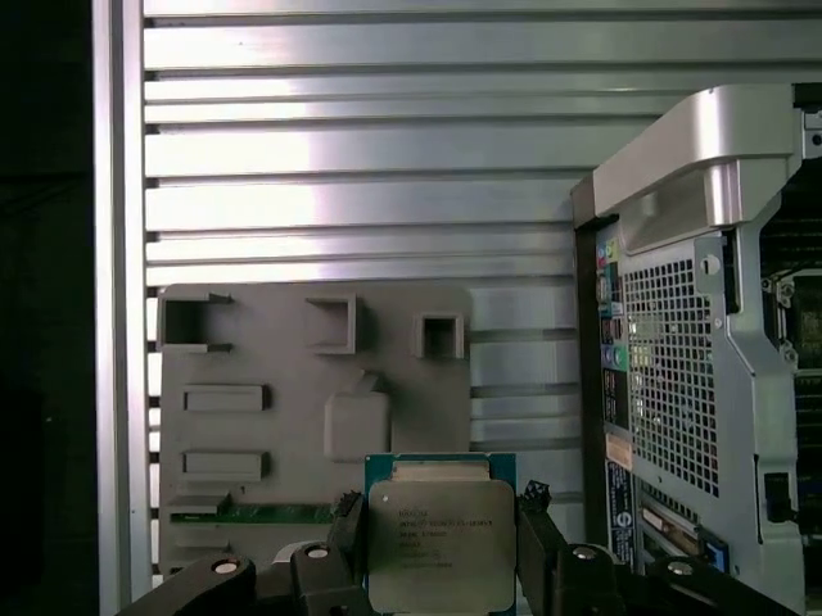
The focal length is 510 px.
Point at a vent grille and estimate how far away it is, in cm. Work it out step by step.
Position in the image: (669, 317)
Edges: (665, 264), (677, 476)
Size in the image = sqrt((677 - 665)**2 + (476 - 264)**2) = 212 px
Actual size ~ 11.1 cm
Depth = focal length * actual size / size in the image = 510 * 11.1 / 212 = 26.7 cm
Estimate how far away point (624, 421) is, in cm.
32.0
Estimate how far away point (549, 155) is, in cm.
37.4
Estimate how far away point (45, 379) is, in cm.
118.7
